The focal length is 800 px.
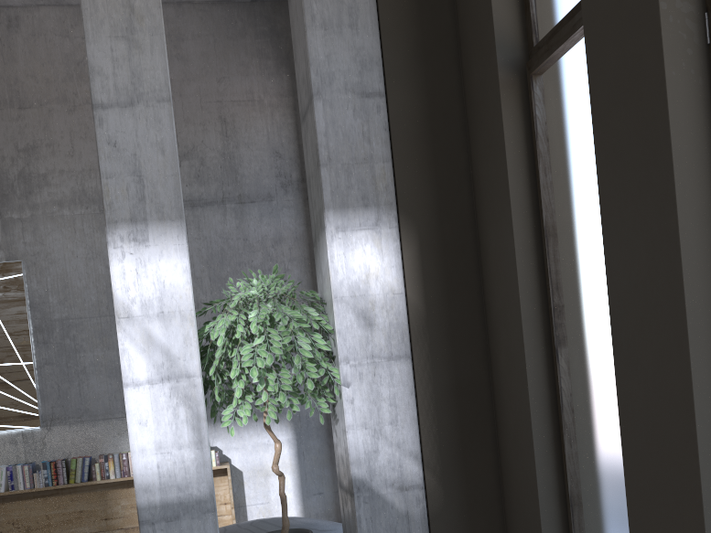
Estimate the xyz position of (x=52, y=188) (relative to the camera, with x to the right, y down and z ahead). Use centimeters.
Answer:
(-276, -70, 749)

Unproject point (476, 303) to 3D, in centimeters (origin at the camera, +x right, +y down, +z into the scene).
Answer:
(68, 21, 452)

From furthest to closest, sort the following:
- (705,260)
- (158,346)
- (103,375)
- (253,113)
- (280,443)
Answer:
(253,113) > (103,375) > (280,443) > (158,346) > (705,260)

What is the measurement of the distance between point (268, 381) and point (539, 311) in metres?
1.44

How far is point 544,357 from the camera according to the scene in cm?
402

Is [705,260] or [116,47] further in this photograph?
[116,47]

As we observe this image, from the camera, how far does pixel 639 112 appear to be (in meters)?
2.94

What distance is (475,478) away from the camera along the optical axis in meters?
4.38

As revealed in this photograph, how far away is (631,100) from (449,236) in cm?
168

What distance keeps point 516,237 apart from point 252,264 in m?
4.08

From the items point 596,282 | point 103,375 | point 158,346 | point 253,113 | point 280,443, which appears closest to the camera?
point 596,282

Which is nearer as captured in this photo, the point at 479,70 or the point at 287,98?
the point at 479,70

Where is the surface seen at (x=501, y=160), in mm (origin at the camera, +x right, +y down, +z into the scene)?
(736, -523, 4181)

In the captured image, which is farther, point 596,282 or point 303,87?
point 303,87

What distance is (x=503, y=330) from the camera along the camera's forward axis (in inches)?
168

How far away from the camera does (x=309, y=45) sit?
4544 millimetres

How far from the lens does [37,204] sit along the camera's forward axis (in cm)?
745

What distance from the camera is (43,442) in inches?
281

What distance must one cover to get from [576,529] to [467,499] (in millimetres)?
684

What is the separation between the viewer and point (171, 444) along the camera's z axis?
4107mm

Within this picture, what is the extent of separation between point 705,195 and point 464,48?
2.17 meters

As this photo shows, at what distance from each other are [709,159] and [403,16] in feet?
7.64

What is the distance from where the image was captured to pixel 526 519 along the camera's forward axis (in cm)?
408
